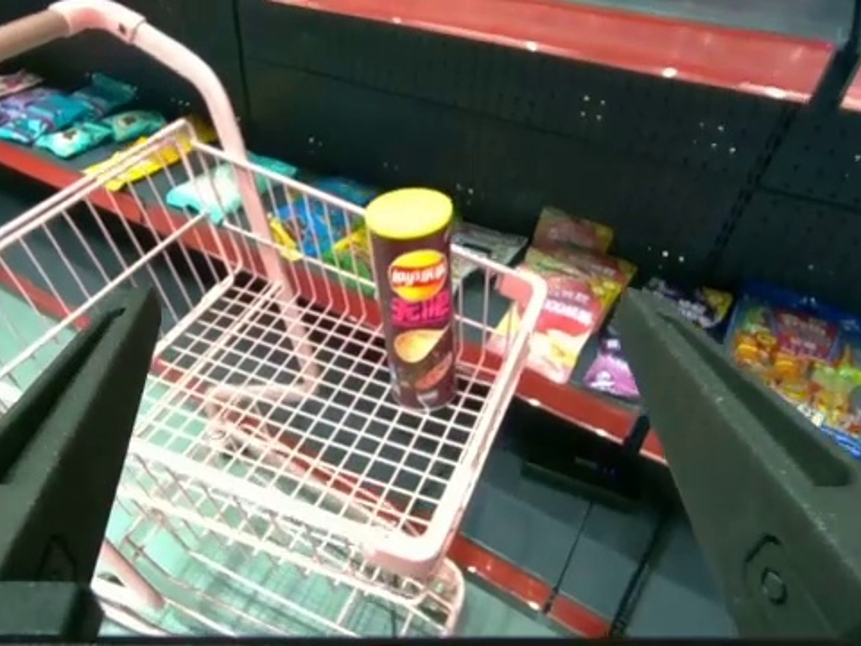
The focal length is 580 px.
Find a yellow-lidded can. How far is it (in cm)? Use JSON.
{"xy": [409, 212], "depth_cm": 45.9}
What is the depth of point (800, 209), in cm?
71.5
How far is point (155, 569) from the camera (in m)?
1.061
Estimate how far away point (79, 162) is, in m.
1.137
